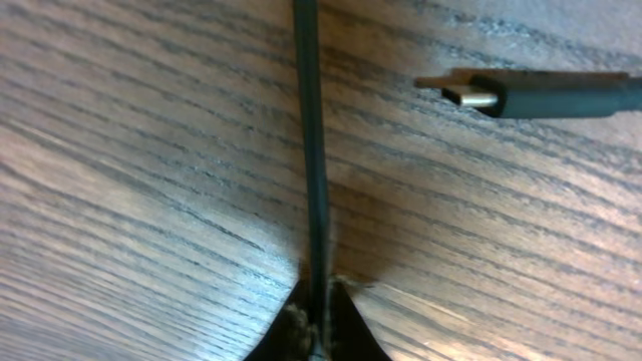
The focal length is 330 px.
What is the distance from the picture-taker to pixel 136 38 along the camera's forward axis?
6.6 cm

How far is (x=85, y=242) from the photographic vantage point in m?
0.09

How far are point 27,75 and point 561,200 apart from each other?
127 millimetres

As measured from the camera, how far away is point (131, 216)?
3.41 inches

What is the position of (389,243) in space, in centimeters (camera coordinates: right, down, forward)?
(1.8, 1.7, 8.7)

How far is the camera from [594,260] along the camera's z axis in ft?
0.28

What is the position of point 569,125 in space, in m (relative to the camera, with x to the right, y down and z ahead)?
(0.054, -0.012, 0.071)

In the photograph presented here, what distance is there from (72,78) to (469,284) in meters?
0.11

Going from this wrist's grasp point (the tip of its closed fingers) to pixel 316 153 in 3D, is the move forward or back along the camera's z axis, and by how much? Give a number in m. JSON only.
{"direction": "back", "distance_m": 0.020}

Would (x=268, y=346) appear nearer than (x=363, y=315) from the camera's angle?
Yes

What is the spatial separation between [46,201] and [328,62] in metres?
0.08

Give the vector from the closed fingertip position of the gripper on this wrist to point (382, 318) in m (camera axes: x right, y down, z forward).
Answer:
(0.020, 0.009, 0.005)

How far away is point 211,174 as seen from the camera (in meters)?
0.08

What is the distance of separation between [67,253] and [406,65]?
0.344 ft

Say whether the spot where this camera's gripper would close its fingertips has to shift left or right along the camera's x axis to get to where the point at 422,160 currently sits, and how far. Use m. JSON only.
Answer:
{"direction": "right", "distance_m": 0.024}

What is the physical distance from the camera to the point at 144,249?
9.2cm

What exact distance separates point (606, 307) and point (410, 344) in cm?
5.8

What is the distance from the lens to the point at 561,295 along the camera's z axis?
0.09 metres

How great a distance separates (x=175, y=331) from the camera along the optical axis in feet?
0.35

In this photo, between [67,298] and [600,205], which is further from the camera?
[67,298]

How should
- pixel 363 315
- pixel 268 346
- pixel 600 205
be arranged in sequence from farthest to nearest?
pixel 363 315 → pixel 600 205 → pixel 268 346

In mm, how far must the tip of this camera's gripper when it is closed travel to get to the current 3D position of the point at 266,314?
19

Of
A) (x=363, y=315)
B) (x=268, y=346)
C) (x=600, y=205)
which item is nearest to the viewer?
(x=268, y=346)

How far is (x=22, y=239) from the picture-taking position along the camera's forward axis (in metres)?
0.09

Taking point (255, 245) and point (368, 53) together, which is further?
point (255, 245)

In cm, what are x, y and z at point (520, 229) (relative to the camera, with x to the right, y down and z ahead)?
(5.1, 1.2, 8.3)

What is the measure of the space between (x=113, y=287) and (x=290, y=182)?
0.221 ft
